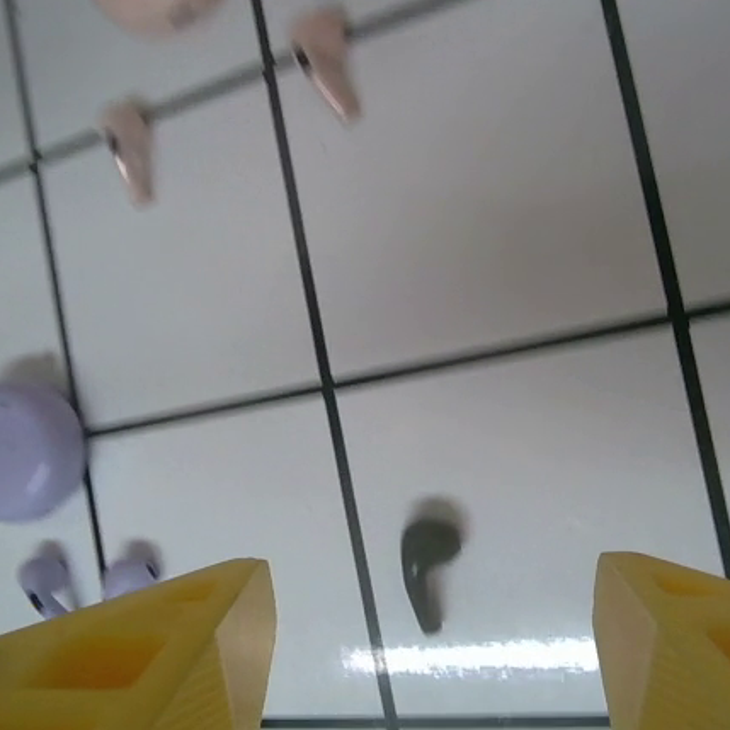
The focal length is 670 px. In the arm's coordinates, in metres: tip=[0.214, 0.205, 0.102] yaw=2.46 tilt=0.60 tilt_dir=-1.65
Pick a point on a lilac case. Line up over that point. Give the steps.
Lilac case: pixel (19, 453)
Spot straight below the gripper: (555, 476)
Offset right in the picture ≈ -0.170 m
Offset up in the picture ≈ 0.003 m
Picture right, in the arm's axes = (cos(yaw), sin(yaw)) = (cos(2.46), sin(2.46)) = (-0.777, 0.630)
Picture up, in the arm's axes = (-sin(yaw), cos(yaw)) = (-0.630, -0.777)
Move = offset right · picture right + offset up · picture up = -0.170 · (-0.777, 0.630) + 0.003 · (-0.630, -0.777) = (0.130, -0.109) m
Target = tip + move = (0.214, 0.205) + (0.130, -0.109) = (0.344, 0.096) m
Distance to move = √(0.130² + (-0.109)²) = 0.170 m
Lined up to begin with (within 0.02 m)? 0.170 ≥ 0.02, so no
